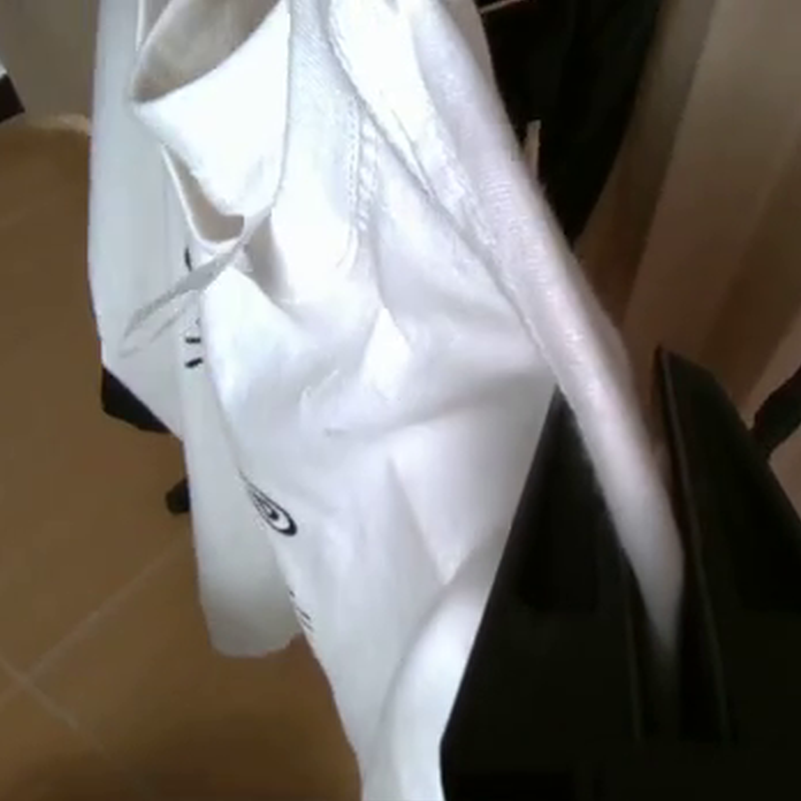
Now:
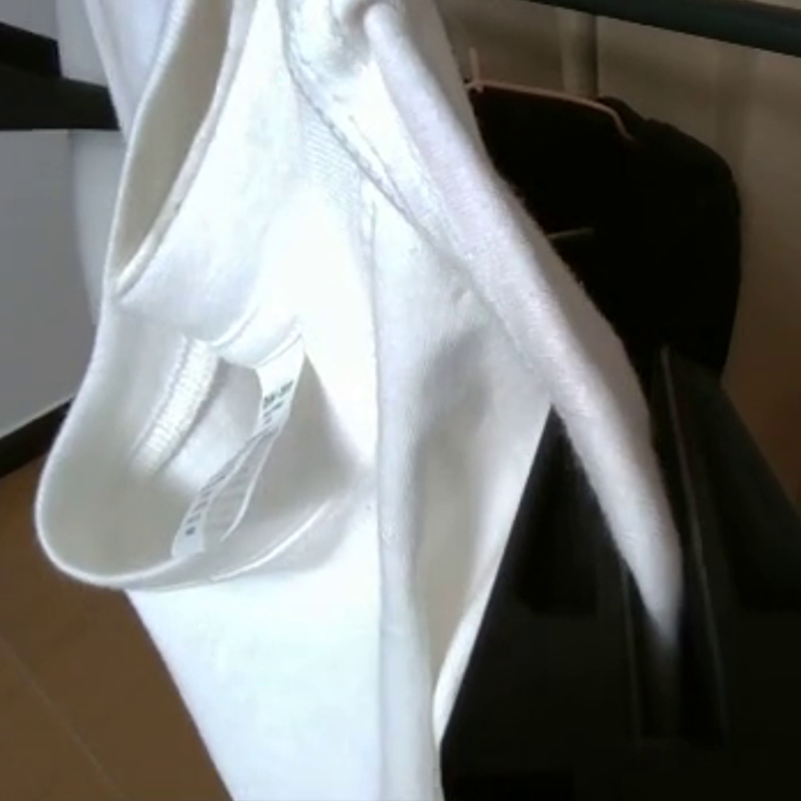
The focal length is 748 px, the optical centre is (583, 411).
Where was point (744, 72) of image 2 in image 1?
out of view
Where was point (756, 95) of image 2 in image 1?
out of view
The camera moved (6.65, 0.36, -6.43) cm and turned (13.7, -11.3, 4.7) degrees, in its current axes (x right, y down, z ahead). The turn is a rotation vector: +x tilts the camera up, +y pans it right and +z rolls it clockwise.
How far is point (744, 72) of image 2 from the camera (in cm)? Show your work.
Match in image 1: out of view, so can't triangulate
Estimated depth ~ 78.4 cm
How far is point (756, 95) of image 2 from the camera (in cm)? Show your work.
Match in image 1: out of view, so can't triangulate
Estimated depth ~ 78.8 cm
